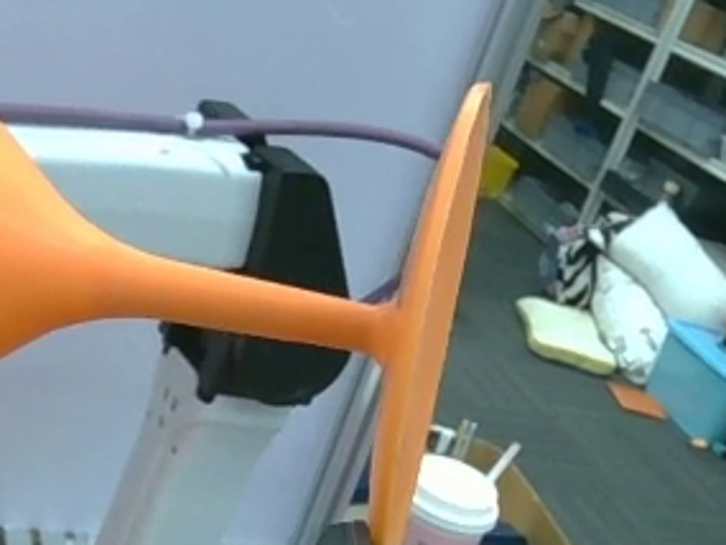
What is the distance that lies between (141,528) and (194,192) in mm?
193

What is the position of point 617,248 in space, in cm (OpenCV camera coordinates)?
(104.5, -9.0, 454.9)

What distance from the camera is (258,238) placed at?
49.8 cm

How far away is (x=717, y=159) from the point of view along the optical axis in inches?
183.62

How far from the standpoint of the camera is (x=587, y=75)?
5.554 m

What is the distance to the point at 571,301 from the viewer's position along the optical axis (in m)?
4.749

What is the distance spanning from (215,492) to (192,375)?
6.5 centimetres

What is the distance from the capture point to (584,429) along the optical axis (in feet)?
12.289

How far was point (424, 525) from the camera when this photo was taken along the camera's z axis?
873 mm

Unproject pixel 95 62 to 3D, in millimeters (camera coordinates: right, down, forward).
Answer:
(-184, -142, 784)

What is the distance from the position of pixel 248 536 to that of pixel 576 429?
2879mm

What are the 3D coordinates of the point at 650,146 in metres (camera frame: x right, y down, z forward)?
(1.301, -0.557, 5.062)

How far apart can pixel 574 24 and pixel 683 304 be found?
6.138ft

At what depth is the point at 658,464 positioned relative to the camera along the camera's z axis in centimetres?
368.1

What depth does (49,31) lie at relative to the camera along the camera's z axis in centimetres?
76.5

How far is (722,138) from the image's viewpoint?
15.353 feet

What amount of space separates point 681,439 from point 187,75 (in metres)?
3.509
